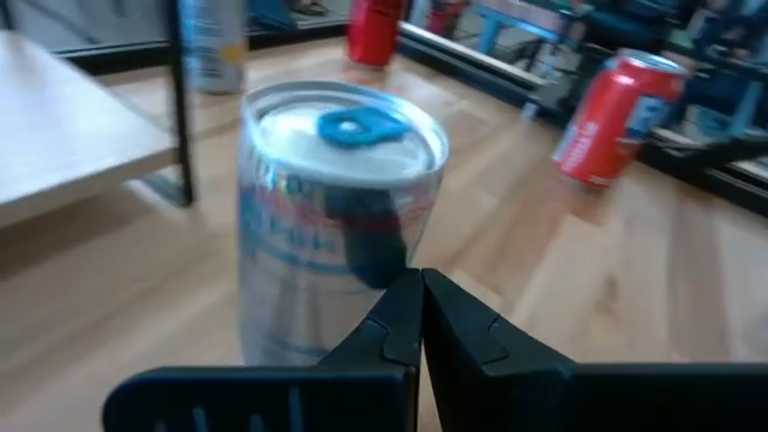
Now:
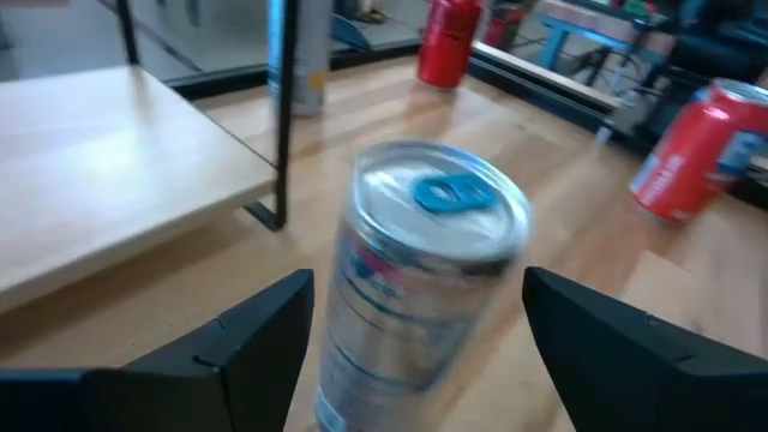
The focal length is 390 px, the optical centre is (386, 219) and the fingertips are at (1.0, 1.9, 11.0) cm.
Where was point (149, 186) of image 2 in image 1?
[28, 154]
